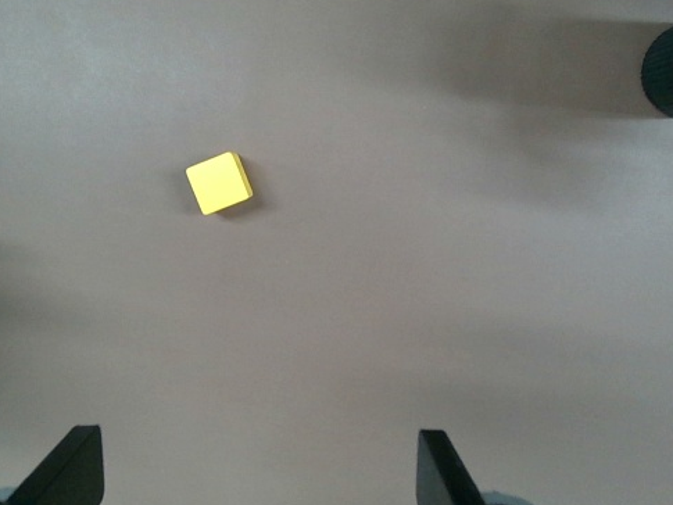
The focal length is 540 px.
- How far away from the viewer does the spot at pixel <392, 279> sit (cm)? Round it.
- The camera is 59 centimetres from the spot at pixel <392, 279>.
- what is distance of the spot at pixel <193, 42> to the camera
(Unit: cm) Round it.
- I'd estimate 55 centimetres.
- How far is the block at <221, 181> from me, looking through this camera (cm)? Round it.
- The camera is 52 centimetres from the block at <221, 181>.
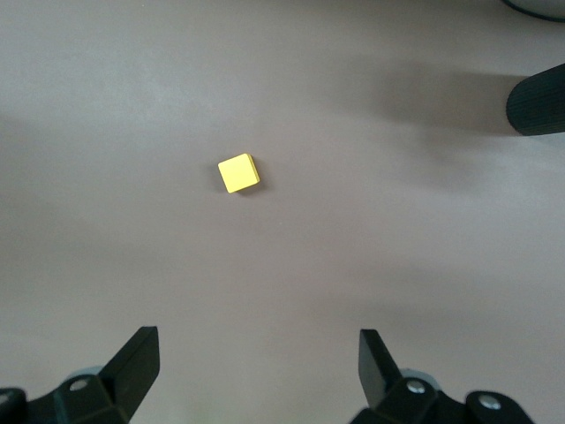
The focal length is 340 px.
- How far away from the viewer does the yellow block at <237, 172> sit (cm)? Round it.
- The camera is 53 centimetres from the yellow block at <237, 172>.
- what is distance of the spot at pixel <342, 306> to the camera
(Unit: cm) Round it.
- I'd estimate 61 centimetres.
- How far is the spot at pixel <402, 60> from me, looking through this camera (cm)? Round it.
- The camera is 55 centimetres from the spot at pixel <402, 60>.
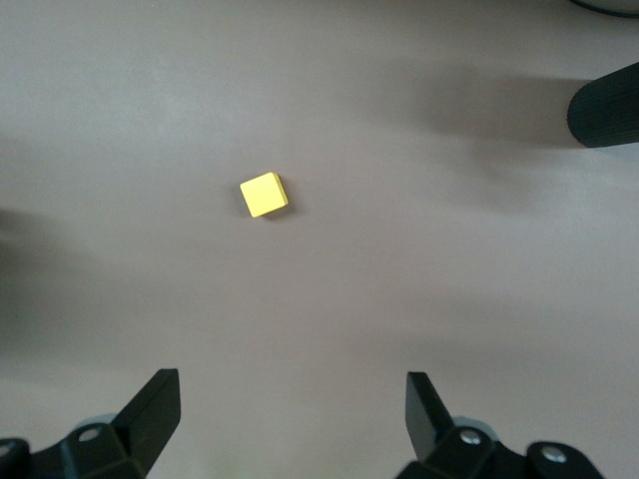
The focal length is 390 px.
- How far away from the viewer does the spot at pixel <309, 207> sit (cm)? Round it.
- The camera is 58 centimetres from the spot at pixel <309, 207>.
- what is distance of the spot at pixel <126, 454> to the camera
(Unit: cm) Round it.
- I'd estimate 11 centimetres.
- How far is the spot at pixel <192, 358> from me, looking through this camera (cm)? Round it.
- The camera is 62 centimetres from the spot at pixel <192, 358>.
